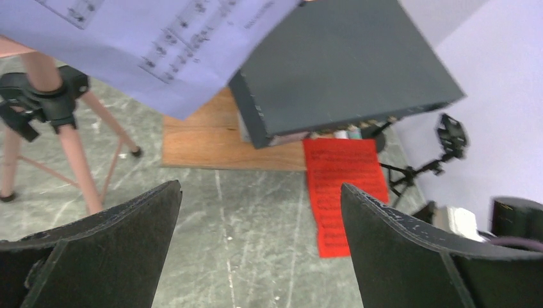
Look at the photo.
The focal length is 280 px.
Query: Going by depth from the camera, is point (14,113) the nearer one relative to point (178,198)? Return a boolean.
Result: false
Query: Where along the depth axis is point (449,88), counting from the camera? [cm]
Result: roughly 49.6 cm
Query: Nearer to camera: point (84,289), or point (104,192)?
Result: point (84,289)
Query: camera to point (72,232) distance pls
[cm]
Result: roughly 8.0 cm
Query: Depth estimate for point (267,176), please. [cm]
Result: roughly 63.4 cm
